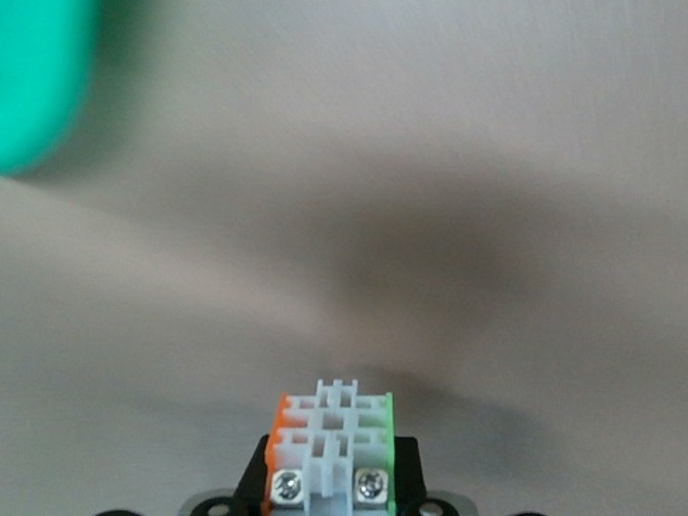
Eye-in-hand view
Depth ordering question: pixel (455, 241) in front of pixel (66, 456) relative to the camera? yes
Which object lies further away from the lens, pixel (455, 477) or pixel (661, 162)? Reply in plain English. Pixel (455, 477), by depth.
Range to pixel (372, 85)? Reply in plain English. Around 14.5 centimetres.
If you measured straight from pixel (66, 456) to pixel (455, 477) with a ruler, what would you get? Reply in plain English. 14.4 centimetres or so.
